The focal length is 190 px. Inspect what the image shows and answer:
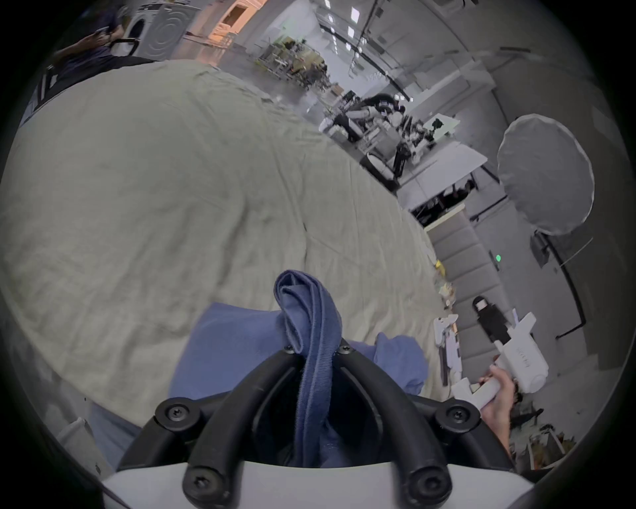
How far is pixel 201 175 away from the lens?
0.904ft

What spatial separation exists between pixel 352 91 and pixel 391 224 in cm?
647.4

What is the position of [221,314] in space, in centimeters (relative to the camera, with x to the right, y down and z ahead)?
(-11.8, 7.3, 20.5)

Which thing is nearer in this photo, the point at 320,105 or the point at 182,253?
the point at 182,253

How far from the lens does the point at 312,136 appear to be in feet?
2.45

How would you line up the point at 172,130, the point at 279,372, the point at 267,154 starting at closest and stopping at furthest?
the point at 279,372
the point at 172,130
the point at 267,154

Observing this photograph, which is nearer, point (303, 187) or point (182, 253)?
point (182, 253)

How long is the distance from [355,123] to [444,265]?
3.61 metres

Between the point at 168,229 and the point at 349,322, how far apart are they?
345mm

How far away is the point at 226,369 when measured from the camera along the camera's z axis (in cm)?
16.7

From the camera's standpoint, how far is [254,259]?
279 millimetres

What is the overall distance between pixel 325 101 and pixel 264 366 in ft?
21.63

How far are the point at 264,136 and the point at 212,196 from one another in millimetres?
323

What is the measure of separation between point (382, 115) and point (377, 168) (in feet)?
5.60

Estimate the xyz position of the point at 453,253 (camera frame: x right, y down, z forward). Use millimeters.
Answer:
(890, -10, 1037)

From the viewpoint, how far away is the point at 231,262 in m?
0.25

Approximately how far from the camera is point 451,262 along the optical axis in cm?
102.6

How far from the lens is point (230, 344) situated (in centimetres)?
18.6

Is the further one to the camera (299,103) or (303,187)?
(299,103)

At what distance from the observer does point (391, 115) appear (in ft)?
9.35

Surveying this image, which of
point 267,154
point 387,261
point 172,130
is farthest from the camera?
point 387,261

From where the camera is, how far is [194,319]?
184 mm

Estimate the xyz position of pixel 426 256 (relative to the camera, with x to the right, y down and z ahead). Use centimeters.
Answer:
(62.3, 0.9, 97.7)
